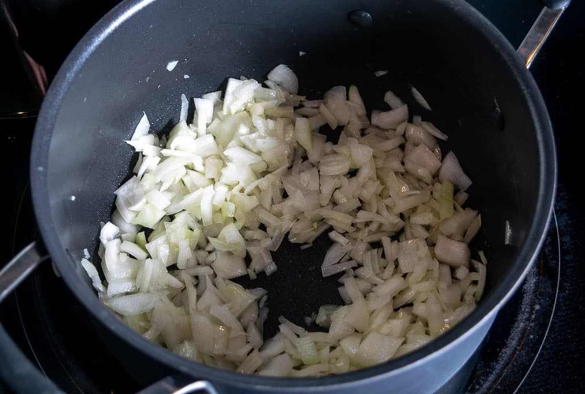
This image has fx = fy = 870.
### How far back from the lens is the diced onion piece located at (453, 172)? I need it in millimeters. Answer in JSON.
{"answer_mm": 404}

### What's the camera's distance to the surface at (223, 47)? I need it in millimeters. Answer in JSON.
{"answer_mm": 403}

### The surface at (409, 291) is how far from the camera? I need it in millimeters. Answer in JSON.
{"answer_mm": 378}

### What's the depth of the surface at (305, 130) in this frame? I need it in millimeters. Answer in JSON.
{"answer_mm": 418}

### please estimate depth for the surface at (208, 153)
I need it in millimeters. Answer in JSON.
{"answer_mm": 410}

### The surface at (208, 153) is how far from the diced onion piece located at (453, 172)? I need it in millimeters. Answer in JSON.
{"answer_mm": 116}

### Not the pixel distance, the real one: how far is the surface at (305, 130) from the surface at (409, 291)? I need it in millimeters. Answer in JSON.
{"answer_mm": 95}

